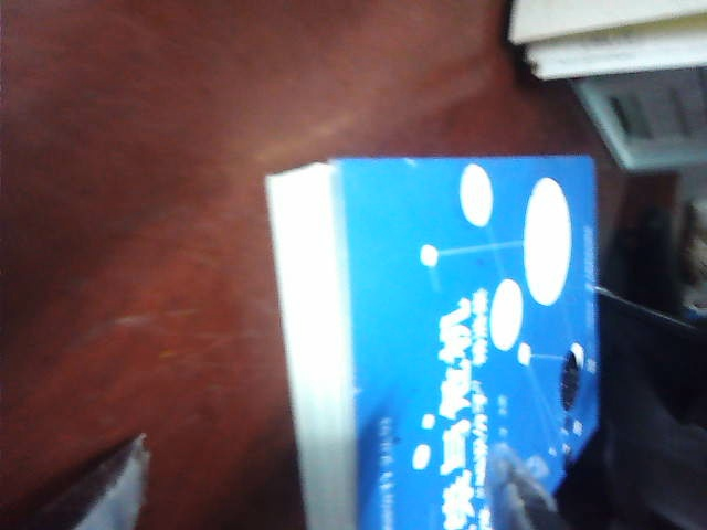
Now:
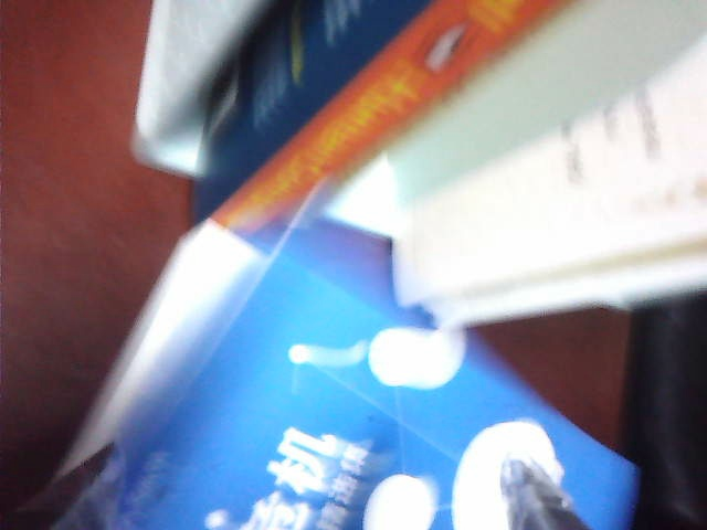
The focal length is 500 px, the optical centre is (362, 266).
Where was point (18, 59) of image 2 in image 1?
out of view
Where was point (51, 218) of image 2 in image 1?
out of view
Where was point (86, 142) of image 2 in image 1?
out of view
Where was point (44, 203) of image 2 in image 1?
out of view
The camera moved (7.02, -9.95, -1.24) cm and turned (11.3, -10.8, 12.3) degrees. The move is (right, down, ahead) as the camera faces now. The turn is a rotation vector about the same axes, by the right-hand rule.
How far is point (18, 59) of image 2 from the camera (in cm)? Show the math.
Match in image 1: out of view, so can't triangulate
Depth ≈ 17.0 cm
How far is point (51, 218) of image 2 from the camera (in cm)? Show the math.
Match in image 1: out of view, so can't triangulate
Depth ≈ 16.0 cm
